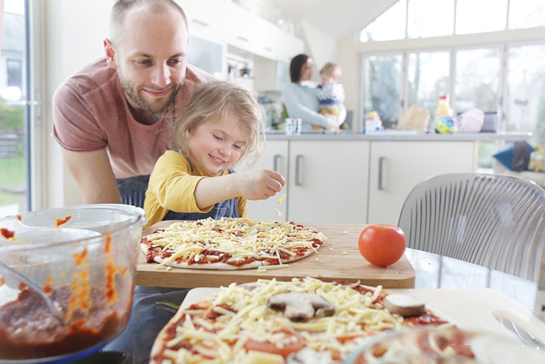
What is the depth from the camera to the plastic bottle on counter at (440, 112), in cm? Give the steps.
Opposite edges: (447, 94), (433, 129)
Actual span parallel to the image plane ≈ 31.3 cm
Apparent span = √((447 - 433)² + (129 - 94)²) = 38 px
Focal length ≈ 460 px
Depth = focal length × actual span / apparent span = 460 × 31.3 / 38 = 378.9 cm
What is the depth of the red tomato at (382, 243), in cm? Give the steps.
Opposite edges: (358, 245), (406, 245)
Actual span parallel to the image plane ≈ 10.5 cm
Apparent span = 406 - 358 = 48 px
Depth = focal length × actual span / apparent span = 460 × 10.5 / 48 = 100.6 cm
